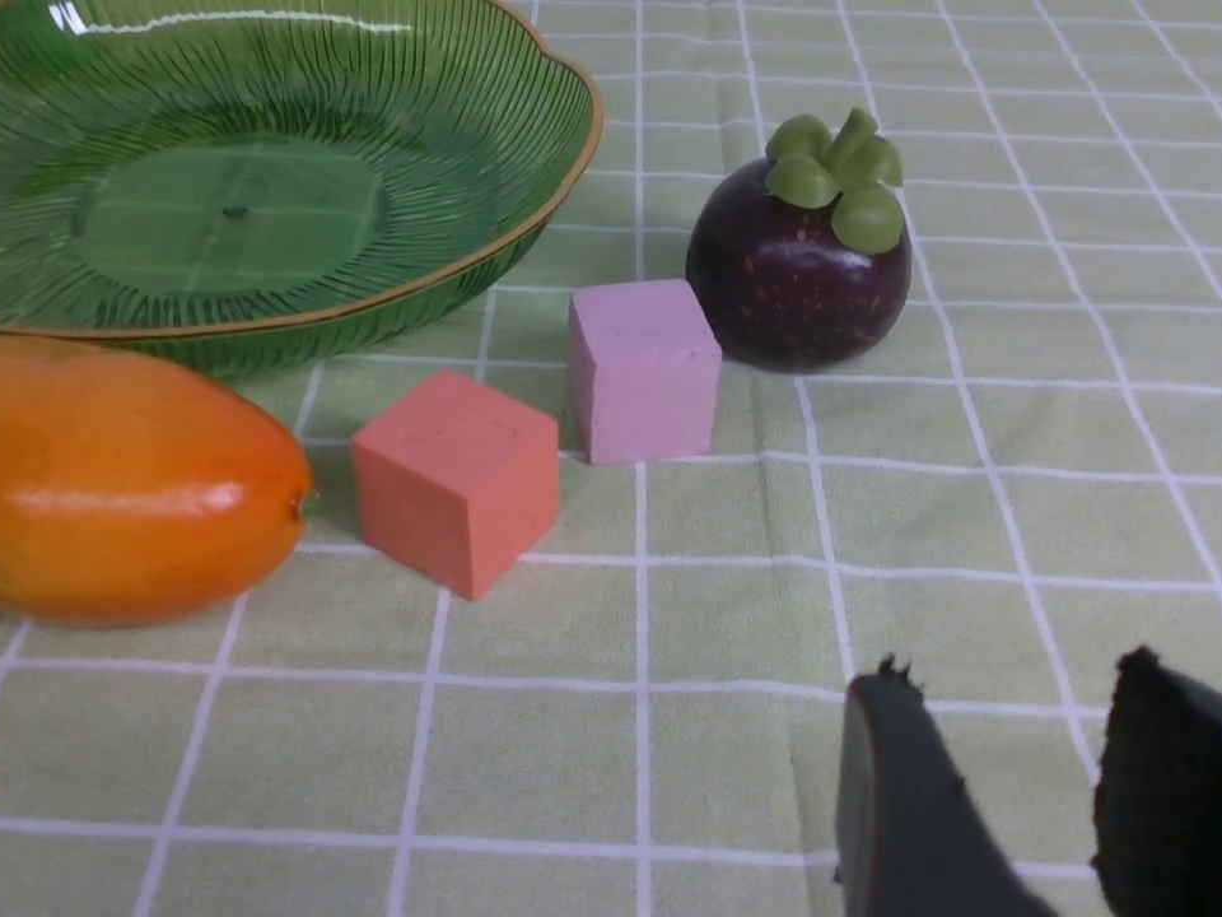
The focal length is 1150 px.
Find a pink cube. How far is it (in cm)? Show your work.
Pixel: (643, 364)
Endpoints: (639, 281), (651, 460)
Apparent size = sqrt((651 - 639)^2 + (460 - 281)^2) = 179 px
Real size: about 4.8 cm
Distance from the camera = focal length * real size / apparent size = 1150 * 4.8 / 179 = 30.8 cm
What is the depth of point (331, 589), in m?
0.281
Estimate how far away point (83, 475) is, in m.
0.233
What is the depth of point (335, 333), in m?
0.316
